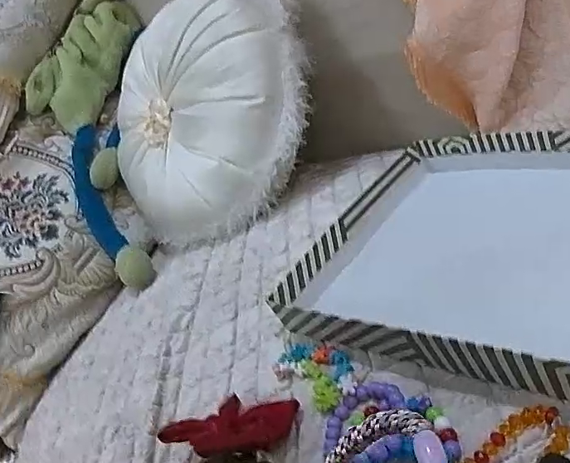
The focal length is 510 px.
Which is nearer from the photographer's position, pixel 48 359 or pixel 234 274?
pixel 234 274

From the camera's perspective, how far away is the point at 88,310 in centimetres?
78.0

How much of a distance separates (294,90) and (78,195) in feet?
1.412

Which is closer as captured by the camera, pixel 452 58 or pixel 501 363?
pixel 501 363

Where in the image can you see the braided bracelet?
(383, 450)

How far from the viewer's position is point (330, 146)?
0.754m

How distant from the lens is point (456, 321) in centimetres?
30.9

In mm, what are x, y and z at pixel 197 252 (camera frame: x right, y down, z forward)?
(-122, 25, 717)

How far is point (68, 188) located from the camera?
2.783 feet

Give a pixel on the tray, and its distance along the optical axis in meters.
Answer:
(512,367), 0.227 meters

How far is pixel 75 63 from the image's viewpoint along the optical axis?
35.73 inches

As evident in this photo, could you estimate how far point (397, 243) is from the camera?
428 millimetres

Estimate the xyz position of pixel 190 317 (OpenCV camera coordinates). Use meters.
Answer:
(-0.106, 0.089, 0.559)

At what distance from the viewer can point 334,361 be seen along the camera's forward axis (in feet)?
1.118

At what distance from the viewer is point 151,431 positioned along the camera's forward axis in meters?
0.418

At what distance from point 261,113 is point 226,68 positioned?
3.10 inches

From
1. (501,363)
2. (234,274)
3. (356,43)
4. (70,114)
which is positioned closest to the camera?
(501,363)

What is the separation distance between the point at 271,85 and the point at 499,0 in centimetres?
27.8
